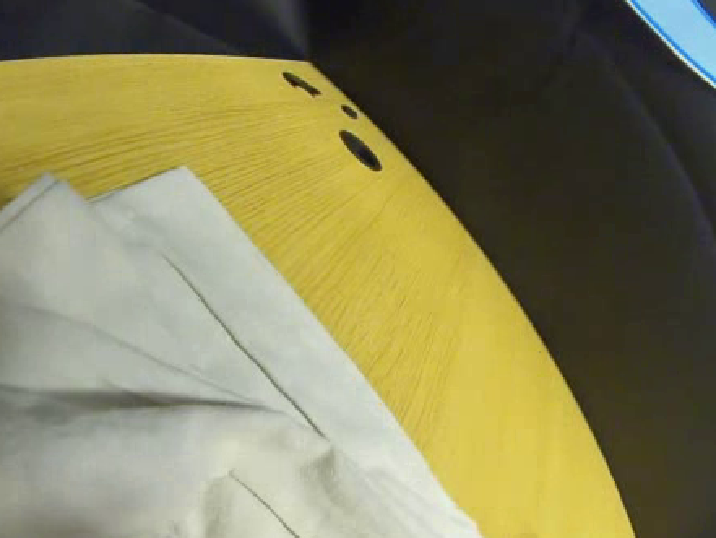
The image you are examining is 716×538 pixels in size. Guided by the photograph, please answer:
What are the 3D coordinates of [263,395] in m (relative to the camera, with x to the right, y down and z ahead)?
(-0.036, 0.057, 0.198)

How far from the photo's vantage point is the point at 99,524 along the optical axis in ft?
0.36

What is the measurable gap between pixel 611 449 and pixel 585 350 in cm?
17.6

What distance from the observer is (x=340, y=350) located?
0.859ft

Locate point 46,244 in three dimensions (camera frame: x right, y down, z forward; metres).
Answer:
(-0.102, -0.012, 0.151)

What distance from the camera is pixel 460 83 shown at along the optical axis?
47.9 centimetres

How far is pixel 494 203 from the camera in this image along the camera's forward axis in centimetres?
53.9

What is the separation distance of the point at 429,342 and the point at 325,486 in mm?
182

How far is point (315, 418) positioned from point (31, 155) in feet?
0.59

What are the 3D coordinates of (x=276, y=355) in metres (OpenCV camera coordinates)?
(-0.035, 0.042, 0.220)

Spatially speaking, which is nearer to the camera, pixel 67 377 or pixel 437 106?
pixel 67 377

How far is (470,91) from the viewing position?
0.48 metres

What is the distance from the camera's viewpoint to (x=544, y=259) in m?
0.54

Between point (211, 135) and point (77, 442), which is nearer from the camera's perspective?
point (77, 442)

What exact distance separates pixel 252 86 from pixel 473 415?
0.33m

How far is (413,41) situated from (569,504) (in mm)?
508

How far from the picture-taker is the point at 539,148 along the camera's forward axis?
1.573 ft

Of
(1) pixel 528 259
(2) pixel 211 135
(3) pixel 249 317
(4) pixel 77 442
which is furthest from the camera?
(1) pixel 528 259

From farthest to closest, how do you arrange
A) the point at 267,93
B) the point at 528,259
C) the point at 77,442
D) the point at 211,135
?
1. the point at 528,259
2. the point at 267,93
3. the point at 211,135
4. the point at 77,442

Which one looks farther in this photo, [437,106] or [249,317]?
[437,106]

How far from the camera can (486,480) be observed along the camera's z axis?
316 mm

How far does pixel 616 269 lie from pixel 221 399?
1.535 feet

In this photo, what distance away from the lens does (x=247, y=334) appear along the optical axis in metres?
0.21
